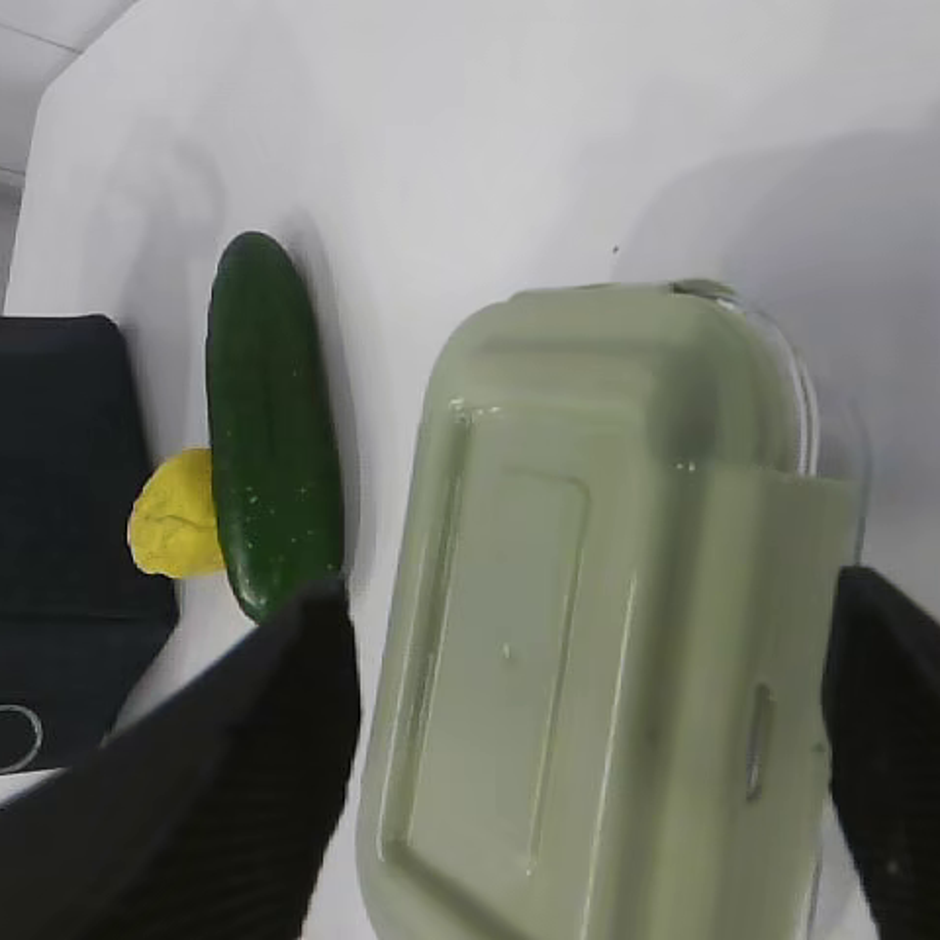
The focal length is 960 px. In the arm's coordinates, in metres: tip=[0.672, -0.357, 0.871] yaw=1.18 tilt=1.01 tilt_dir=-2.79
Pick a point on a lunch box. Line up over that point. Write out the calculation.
Lunch box: pixel (610, 627)
Going straight down, the gripper lands at: (777, 642)
Gap right in the picture: about -0.024 m
Gap up in the picture: about 0.003 m
Picture right, in the arm's axes = (cos(yaw), sin(yaw)) = (cos(1.18), sin(1.18)) = (0.381, 0.925)
Picture up, in the arm's axes = (-sin(yaw), cos(yaw)) = (-0.925, 0.381)
Move = gap right * picture right + gap up * picture up = -0.024 * (0.381, 0.925) + 0.003 * (-0.925, 0.381) = (-0.012, -0.021) m
Goal = tip + move = (0.672, -0.357) + (-0.012, -0.021) = (0.660, -0.378) m
Distance to move = sqrt((-0.012)^2 + (-0.021)^2) = 0.024 m
Lined up already (within 0.02 m)? 0.024 >= 0.02, so no
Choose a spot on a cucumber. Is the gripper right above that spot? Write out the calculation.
Cucumber: pixel (273, 451)
Going straight down, the gripper lands at: (777, 642)
Gap right in the picture: about -0.232 m
Gap up in the picture: about 0.075 m
Picture right, in the arm's axes = (cos(yaw), sin(yaw)) = (cos(1.18), sin(1.18)) = (0.381, 0.925)
Picture up, in the arm's axes = (-sin(yaw), cos(yaw)) = (-0.925, 0.381)
Move = gap right * picture right + gap up * picture up = -0.232 * (0.381, 0.925) + 0.075 * (-0.925, 0.381) = (-0.158, -0.186) m
Goal = tip + move = (0.672, -0.357) + (-0.158, -0.186) = (0.514, -0.543) m
Distance to move = sqrt((-0.158)^2 + (-0.186)^2) = 0.244 m
Lined up (within 0.02 m)? 0.244 >= 0.02, so no
